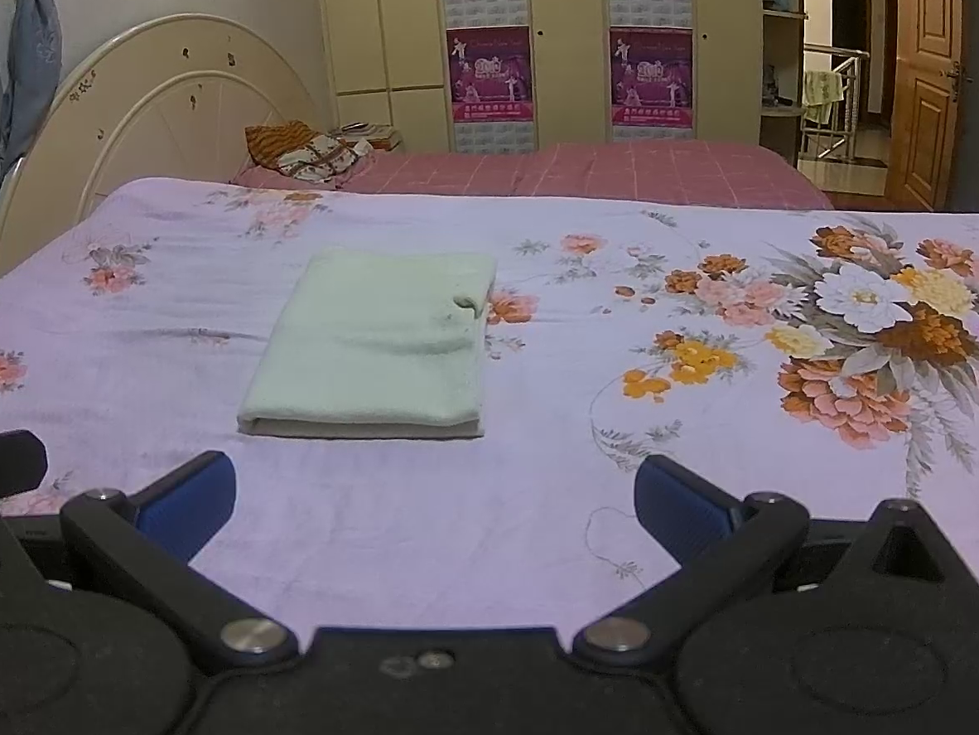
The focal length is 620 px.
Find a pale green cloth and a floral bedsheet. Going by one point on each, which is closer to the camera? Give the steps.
Pale green cloth: at (377, 343), depth ≈ 51.1 cm
Floral bedsheet: at (841, 362), depth ≈ 46.1 cm
Compare the depths: 46.1 < 51.1
Answer: floral bedsheet
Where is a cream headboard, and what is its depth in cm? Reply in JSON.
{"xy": [165, 100], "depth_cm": 163.7}
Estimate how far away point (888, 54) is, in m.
4.815
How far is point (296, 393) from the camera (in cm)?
45.8
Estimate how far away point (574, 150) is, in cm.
215.8
